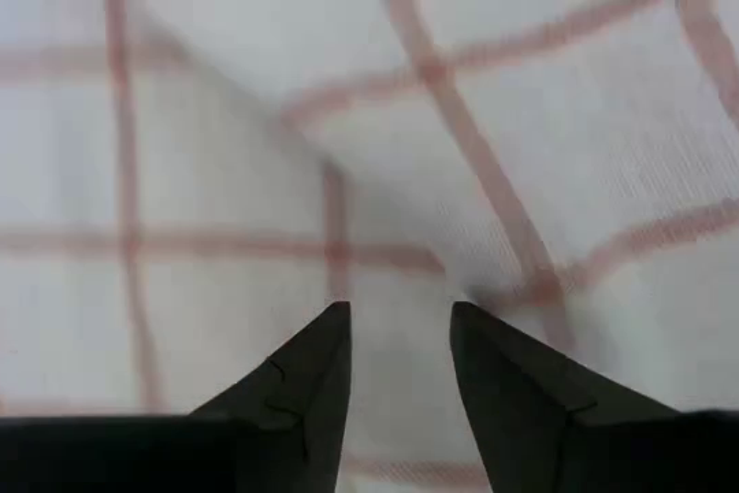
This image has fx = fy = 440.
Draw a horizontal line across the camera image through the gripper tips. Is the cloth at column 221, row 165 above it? yes
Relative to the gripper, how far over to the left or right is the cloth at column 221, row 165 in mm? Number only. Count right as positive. -54
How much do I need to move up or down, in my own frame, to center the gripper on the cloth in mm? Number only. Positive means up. 32
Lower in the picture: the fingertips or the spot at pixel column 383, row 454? the spot at pixel column 383, row 454
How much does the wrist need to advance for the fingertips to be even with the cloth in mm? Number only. 38
